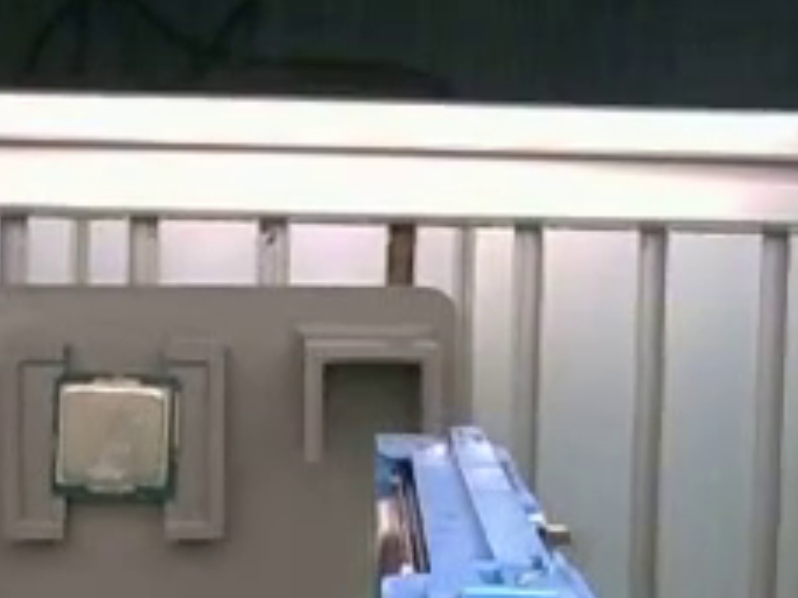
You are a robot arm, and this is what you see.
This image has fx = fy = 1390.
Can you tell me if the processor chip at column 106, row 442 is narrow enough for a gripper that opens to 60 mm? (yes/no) yes
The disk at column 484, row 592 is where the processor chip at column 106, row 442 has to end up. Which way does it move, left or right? right
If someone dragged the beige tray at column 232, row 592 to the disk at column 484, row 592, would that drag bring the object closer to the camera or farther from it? closer
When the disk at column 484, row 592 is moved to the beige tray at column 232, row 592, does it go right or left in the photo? left
